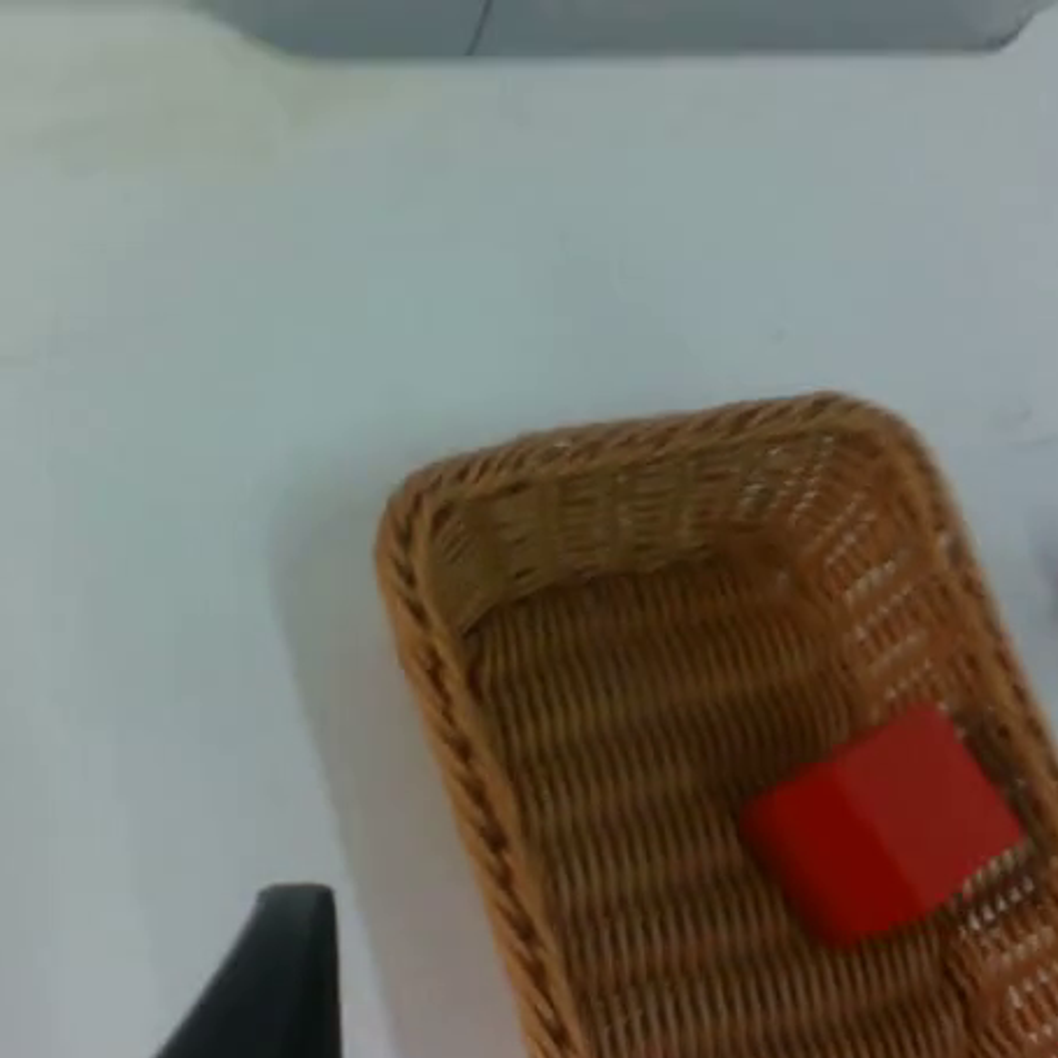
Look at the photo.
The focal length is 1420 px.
[request] Could a parallel gripper set to 2 inches close around the cube?
[reply] No
[request] Distance of the cube at pixel (880, 819) relative to the basket at pixel (438, 605)? Tell me briefly.
[reply] Straight-line distance, the basket to the cube: 5.8 inches.
